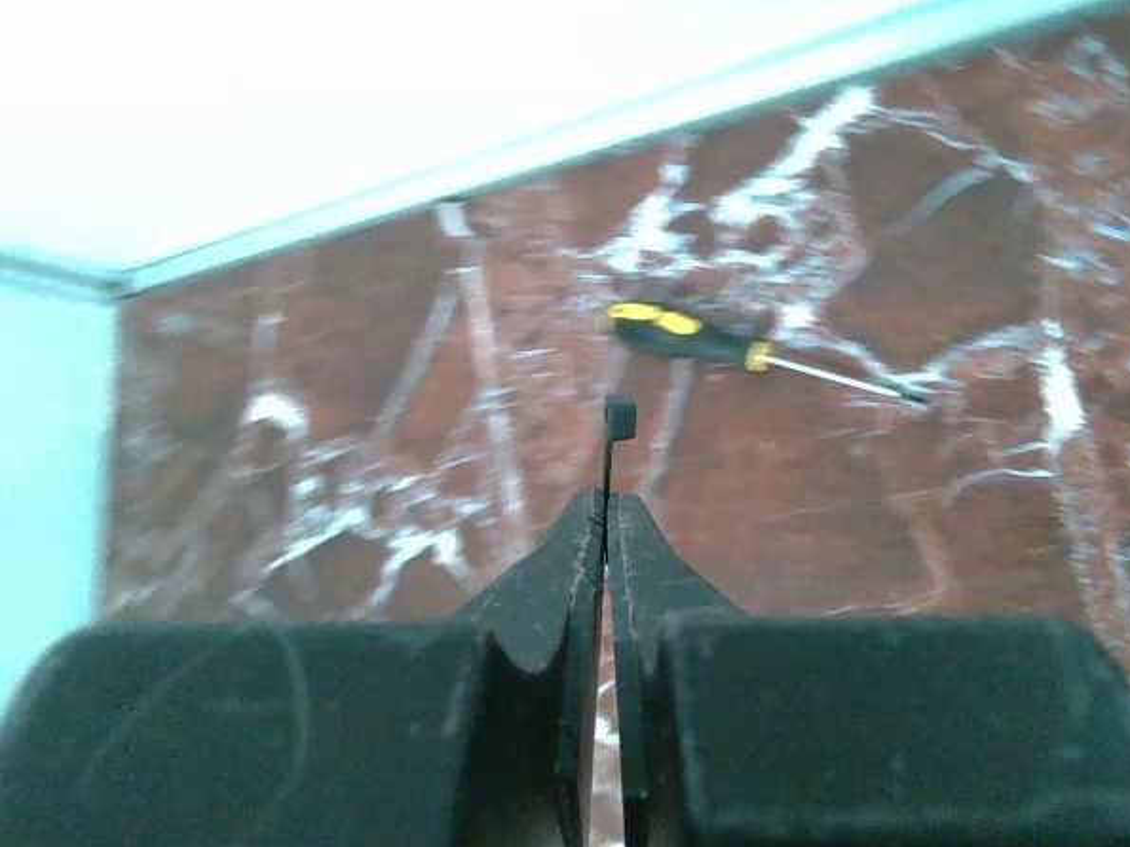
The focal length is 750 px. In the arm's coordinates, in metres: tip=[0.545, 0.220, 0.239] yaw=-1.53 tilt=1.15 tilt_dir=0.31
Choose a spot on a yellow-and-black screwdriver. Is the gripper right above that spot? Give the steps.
Yellow-and-black screwdriver: at (659, 331)
Where the gripper would land: (853, 535)
Error right in the image ≈ -0.078 m
Error up in the image ≈ 0.098 m
Image right, in the arm's axes = (cos(yaw), sin(yaw)) = (cos(-1.53), sin(-1.53)) = (0.041, -0.999)
Image up, in the arm's axes = (-sin(yaw), cos(yaw)) = (0.999, 0.041)
Move = error right · image right + error up · image up = -0.078 · (0.041, -0.999) + 0.098 · (0.999, 0.041) = (0.095, 0.082) m
New position = tip + move = (0.545, 0.220) + (0.095, 0.082) = (0.640, 0.302) m
Distance to move = √(0.095² + 0.082²) = 0.125 m
Lined up (within 0.02 m)? 0.125 ≥ 0.02, so no
